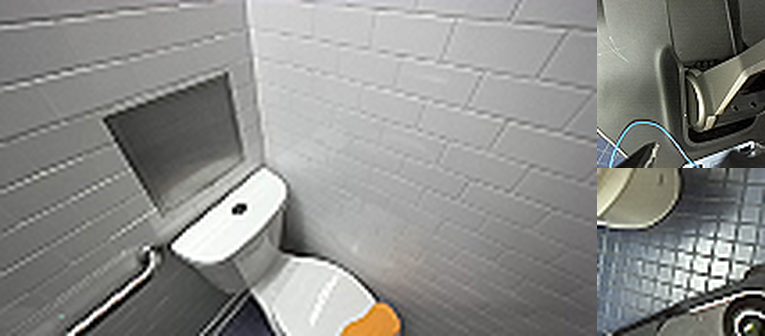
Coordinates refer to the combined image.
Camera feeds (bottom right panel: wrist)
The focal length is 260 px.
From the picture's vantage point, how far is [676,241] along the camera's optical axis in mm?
786

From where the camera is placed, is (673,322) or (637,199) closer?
(673,322)

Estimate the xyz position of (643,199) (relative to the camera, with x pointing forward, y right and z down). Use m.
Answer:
(0.670, -0.098, -0.137)

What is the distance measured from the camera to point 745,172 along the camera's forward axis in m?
0.715

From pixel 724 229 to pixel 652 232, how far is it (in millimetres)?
222

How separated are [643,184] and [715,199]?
218mm

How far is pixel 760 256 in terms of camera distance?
70.2 cm

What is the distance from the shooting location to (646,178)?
0.635 metres

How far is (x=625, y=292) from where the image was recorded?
0.851 m

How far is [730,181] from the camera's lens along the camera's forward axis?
729 mm

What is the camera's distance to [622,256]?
33.76 inches

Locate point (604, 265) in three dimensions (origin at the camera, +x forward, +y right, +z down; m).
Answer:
(0.884, -0.265, 0.047)

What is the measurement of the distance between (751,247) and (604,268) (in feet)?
1.583

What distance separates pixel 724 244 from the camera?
2.410ft

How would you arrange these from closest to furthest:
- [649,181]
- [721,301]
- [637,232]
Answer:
[721,301]
[649,181]
[637,232]

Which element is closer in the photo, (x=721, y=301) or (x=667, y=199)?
(x=721, y=301)

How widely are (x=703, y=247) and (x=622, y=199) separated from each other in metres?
0.272
